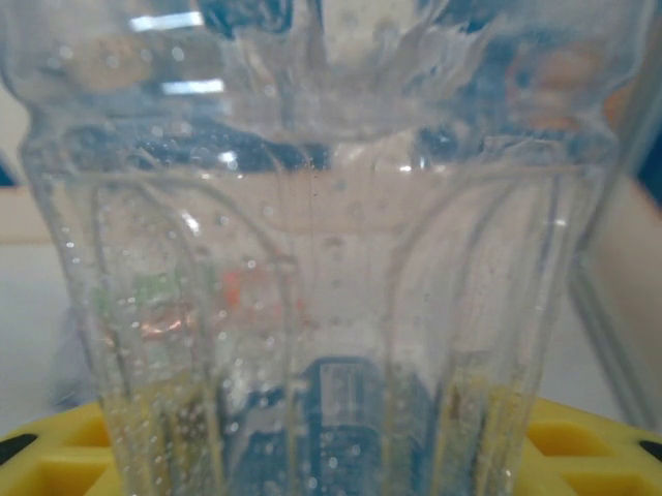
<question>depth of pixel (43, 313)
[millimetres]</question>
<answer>649 mm, roughly.</answer>
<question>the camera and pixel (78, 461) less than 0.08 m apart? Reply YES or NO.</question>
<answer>YES.</answer>
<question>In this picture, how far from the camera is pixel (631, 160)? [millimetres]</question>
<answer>Roughly 534 mm from the viewpoint.</answer>
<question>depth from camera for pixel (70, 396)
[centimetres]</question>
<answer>It's roughly 54.0 cm from the lens.</answer>
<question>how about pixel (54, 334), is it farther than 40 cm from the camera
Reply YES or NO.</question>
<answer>YES.</answer>
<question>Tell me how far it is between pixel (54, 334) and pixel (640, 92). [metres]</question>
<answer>About 0.872 m.</answer>
